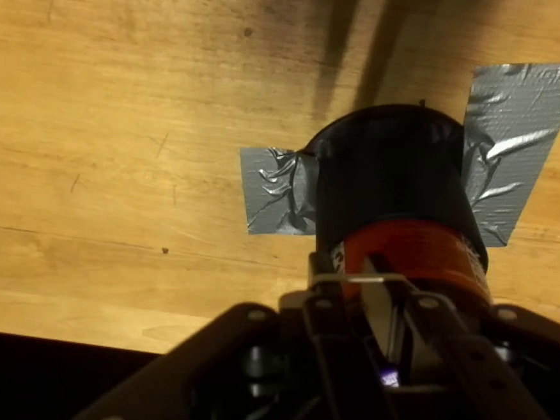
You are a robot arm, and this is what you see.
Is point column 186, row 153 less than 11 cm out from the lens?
No.

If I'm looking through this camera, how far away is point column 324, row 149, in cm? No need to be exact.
Close to 25 cm.

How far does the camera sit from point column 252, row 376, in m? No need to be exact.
The depth is 0.12 m.

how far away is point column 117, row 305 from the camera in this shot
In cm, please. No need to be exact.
Roughly 37 cm.

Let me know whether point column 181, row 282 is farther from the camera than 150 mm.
Yes.

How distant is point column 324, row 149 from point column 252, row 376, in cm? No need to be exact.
Just about 16 cm.

